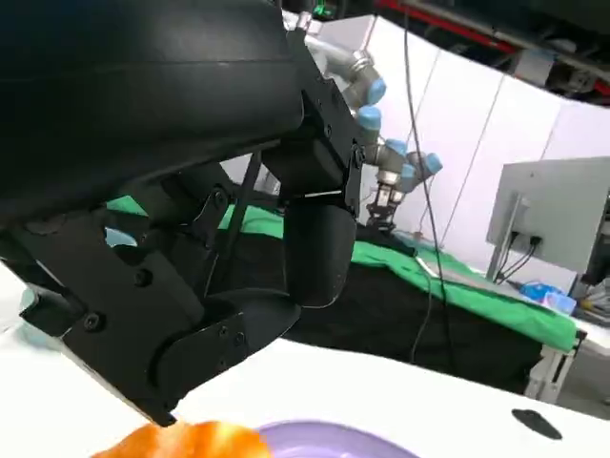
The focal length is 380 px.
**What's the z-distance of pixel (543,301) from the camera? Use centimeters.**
110.2 centimeters

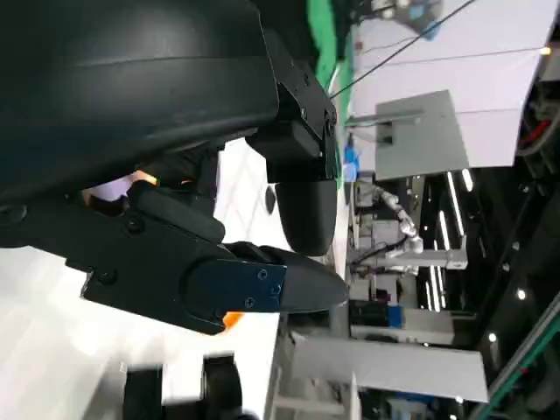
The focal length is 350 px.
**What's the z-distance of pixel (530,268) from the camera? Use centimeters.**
368.2 centimeters

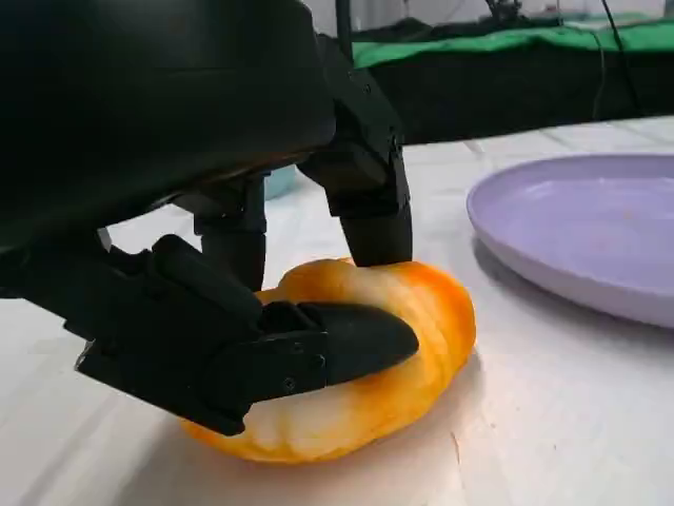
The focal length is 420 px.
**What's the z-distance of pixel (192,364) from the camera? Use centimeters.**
8.2 centimeters

